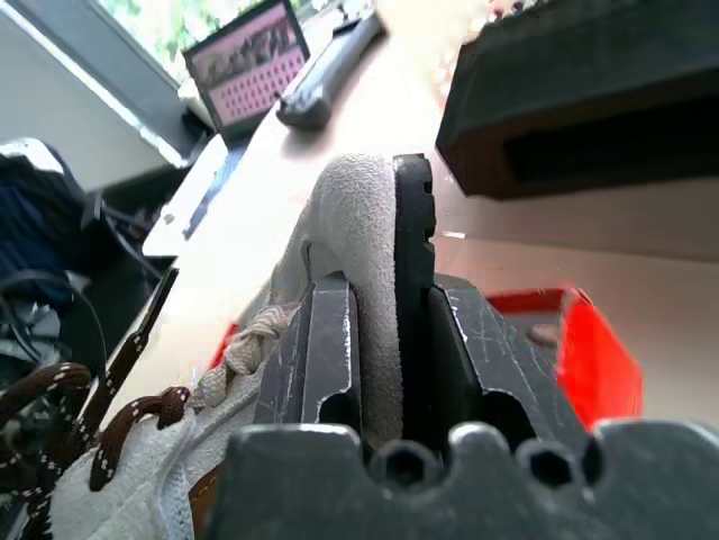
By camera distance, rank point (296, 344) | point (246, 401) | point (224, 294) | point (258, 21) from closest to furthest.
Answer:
point (296, 344), point (246, 401), point (224, 294), point (258, 21)

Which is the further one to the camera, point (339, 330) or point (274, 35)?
point (274, 35)

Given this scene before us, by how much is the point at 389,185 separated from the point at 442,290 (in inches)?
0.95

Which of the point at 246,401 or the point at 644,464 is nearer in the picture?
the point at 644,464

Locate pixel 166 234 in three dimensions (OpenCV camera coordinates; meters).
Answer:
(-0.299, -0.056, 0.709)

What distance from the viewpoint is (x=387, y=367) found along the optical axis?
0.262 feet

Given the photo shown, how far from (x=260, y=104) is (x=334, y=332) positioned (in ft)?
2.50

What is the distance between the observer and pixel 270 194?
540mm

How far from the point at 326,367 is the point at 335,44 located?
24.92 inches

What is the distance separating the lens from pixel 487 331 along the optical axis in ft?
0.24

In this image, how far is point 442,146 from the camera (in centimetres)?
27.1

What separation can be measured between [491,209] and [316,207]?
0.20 metres

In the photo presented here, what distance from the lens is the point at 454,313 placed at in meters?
0.08

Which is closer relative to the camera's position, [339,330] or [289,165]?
[339,330]

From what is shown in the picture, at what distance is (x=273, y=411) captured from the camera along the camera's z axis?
0.06m

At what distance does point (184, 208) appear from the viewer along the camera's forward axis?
722 mm

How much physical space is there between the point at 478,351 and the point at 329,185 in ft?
0.17

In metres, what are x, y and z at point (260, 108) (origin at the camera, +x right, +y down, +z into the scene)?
(-0.160, -0.276, 0.759)

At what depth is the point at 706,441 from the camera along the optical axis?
5.0 centimetres

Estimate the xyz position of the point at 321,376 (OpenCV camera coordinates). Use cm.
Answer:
(-0.5, 1.5, 6.4)

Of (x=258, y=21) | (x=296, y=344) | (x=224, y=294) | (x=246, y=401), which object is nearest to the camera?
(x=296, y=344)

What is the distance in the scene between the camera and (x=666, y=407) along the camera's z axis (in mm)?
177

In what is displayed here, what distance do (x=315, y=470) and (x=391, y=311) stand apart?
0.04 meters
